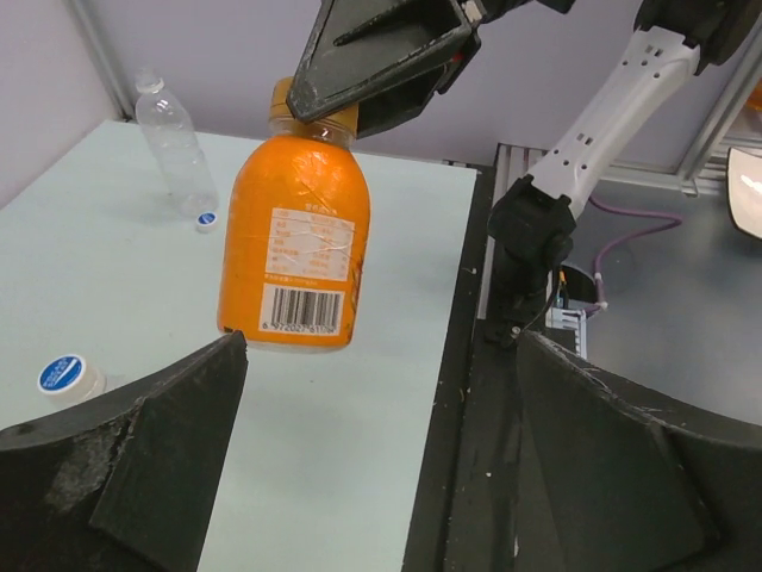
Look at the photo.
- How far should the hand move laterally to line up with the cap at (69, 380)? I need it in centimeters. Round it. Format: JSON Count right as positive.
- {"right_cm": -19}
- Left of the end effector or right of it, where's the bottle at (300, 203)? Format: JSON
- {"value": "left"}
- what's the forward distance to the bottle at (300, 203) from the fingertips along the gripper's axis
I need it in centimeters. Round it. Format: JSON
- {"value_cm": 6}
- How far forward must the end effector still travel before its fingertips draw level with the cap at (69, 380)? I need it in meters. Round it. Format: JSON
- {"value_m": 0.06}
